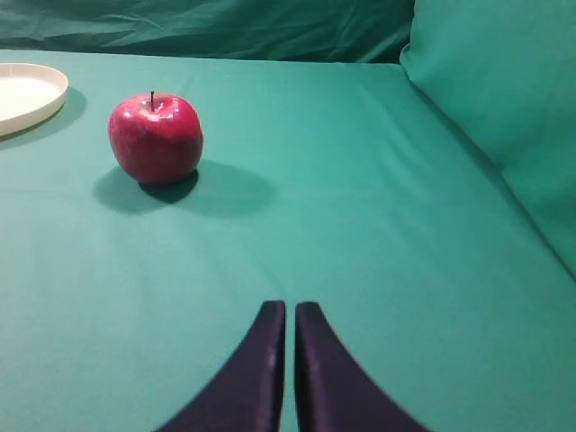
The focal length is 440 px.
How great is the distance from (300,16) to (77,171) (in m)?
0.422

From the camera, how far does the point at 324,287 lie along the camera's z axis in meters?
0.312

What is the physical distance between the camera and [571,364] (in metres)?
0.270

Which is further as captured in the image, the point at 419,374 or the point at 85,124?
the point at 85,124

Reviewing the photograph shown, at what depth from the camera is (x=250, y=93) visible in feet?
1.891

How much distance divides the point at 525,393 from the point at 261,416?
0.243m

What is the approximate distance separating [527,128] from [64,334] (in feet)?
1.277

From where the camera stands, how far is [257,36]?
684mm

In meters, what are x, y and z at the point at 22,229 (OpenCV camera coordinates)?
(-0.205, 0.016, 0.348)

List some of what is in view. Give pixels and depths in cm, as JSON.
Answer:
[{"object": "apple", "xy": [155, 138], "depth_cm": 34.6}]

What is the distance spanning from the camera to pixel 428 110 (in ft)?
1.821

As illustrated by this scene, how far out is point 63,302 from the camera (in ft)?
0.960

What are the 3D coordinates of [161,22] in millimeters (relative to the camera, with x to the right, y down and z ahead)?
(-184, -275, 657)

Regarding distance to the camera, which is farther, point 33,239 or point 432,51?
point 432,51

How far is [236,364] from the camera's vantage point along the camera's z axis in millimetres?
85

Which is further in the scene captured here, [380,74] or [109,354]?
[380,74]

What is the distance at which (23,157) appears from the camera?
0.430 m

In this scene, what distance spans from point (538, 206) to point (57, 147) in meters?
0.448
